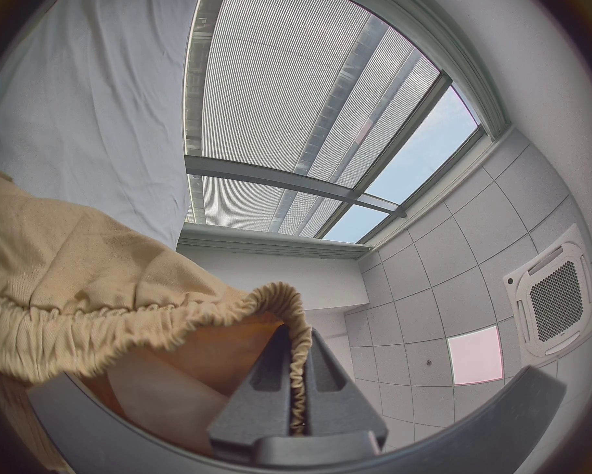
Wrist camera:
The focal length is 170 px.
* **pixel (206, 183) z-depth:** 4 feet
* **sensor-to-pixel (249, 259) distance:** 7 feet
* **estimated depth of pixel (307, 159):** 5 feet
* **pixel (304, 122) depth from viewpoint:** 4 feet
